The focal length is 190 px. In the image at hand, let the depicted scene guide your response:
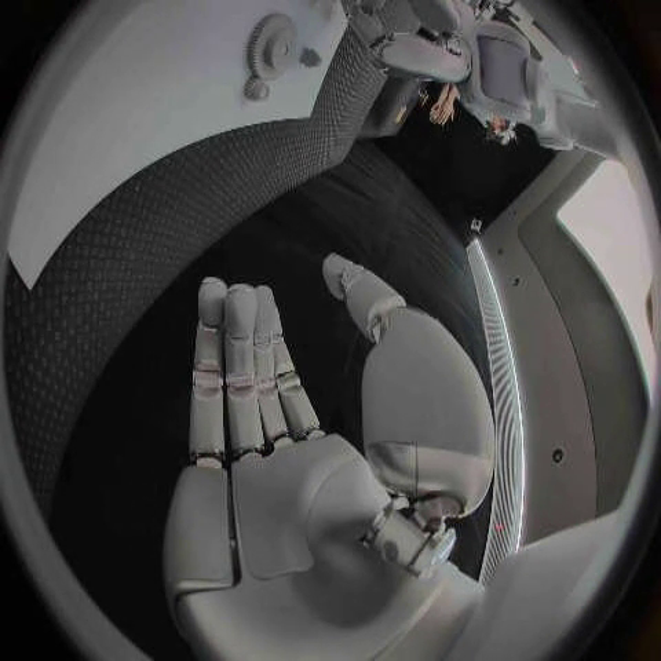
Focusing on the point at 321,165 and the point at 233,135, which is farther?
the point at 321,165

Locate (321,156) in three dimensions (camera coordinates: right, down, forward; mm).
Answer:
(-10, -374, 414)

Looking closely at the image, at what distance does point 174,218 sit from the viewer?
148mm

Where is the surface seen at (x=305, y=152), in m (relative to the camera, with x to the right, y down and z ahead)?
(-0.043, -0.304, 0.325)

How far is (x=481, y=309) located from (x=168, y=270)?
246.8cm

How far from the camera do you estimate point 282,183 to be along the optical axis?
0.336 meters

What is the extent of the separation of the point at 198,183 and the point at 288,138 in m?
0.177

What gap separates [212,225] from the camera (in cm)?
21.9

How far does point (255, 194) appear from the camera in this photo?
0.274 metres

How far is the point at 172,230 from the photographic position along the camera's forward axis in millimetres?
155

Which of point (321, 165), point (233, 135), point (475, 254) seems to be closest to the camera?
point (233, 135)

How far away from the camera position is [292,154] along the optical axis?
0.293 meters

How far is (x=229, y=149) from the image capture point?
160mm

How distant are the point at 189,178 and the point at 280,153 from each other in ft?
0.588

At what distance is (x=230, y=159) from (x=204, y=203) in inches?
2.13

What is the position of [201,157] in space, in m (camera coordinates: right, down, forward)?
(-0.128, -0.143, 0.134)

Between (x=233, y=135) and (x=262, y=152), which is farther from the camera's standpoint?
(x=262, y=152)

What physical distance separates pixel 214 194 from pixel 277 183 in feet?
0.552

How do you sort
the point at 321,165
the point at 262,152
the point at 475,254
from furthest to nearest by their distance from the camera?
the point at 475,254 > the point at 321,165 > the point at 262,152

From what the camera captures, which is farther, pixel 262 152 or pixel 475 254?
pixel 475 254

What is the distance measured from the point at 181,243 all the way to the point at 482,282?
8.626 feet

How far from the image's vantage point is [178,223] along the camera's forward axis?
157 millimetres

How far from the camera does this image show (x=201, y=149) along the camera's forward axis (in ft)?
0.416
